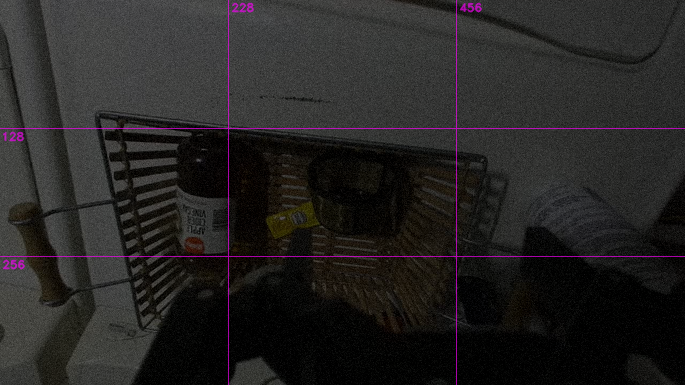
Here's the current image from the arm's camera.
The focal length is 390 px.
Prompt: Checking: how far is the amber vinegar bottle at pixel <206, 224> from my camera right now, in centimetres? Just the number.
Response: 41.6

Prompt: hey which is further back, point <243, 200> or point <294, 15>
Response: point <243, 200>

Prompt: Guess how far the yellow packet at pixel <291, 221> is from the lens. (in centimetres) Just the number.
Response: 46.6

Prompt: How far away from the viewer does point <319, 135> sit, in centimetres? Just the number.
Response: 41.4

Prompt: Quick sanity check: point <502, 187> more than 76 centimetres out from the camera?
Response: no

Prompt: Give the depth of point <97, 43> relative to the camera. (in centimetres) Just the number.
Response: 38.9

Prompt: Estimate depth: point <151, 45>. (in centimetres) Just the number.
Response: 38.6

